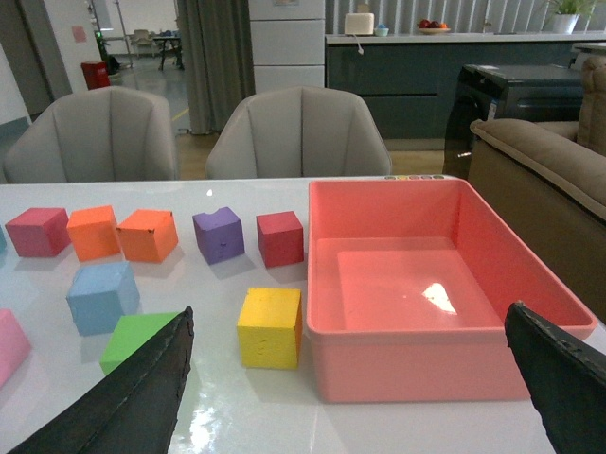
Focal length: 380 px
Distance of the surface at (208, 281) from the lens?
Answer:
about 548mm
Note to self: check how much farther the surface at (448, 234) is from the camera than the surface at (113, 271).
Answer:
about 164mm
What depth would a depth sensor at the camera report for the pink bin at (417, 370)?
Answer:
about 338mm
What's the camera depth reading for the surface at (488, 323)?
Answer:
about 455mm
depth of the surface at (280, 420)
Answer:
about 356mm
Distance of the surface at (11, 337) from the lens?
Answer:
about 405mm
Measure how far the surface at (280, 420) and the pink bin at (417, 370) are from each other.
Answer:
about 137mm
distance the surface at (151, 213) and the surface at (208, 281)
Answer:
about 157mm
